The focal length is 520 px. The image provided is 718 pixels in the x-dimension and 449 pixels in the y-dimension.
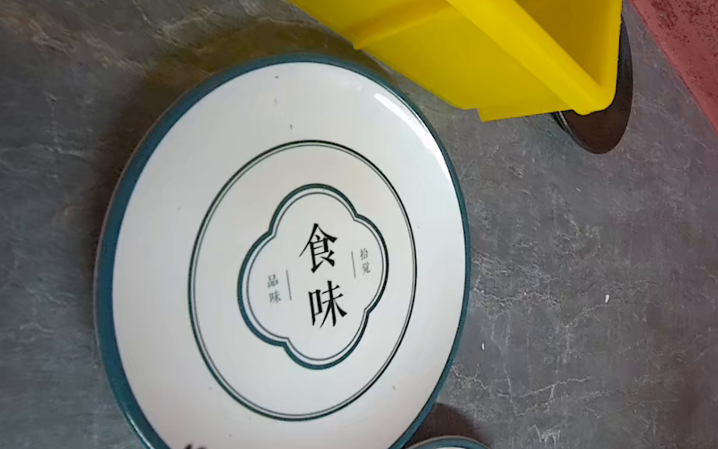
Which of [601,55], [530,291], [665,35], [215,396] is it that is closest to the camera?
[215,396]

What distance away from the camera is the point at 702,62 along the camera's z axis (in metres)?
0.562

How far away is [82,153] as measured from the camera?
0.206m

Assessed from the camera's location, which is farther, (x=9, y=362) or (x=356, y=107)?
(x=356, y=107)

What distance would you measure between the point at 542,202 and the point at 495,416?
0.477 feet

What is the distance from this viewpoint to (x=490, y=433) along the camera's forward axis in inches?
13.23

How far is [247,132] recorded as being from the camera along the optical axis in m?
0.231

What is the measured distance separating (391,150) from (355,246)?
5.0cm

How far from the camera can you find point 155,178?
20.4 centimetres

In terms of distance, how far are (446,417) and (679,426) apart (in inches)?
14.65

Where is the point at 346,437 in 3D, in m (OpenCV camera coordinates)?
(-0.003, 0.091, 0.256)

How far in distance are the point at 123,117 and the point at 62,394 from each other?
0.299 feet

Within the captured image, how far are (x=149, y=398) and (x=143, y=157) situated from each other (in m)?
0.078

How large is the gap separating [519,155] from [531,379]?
0.488 ft

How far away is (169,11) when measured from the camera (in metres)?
0.222

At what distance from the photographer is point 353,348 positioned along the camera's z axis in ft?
0.874

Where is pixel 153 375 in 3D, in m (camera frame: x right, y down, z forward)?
(-0.069, 0.048, 0.206)

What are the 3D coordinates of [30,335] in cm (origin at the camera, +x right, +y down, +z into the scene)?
(-10.3, 3.2, 19.8)

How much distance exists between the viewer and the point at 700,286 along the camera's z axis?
1.881 ft

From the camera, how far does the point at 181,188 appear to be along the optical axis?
21.4 cm

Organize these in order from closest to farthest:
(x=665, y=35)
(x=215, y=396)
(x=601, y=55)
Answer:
(x=215, y=396), (x=601, y=55), (x=665, y=35)

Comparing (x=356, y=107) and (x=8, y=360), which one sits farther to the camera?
(x=356, y=107)

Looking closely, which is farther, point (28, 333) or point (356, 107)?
point (356, 107)
